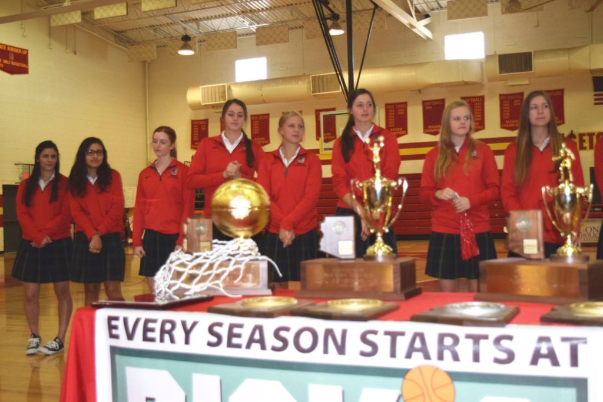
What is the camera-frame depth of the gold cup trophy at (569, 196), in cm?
186.2
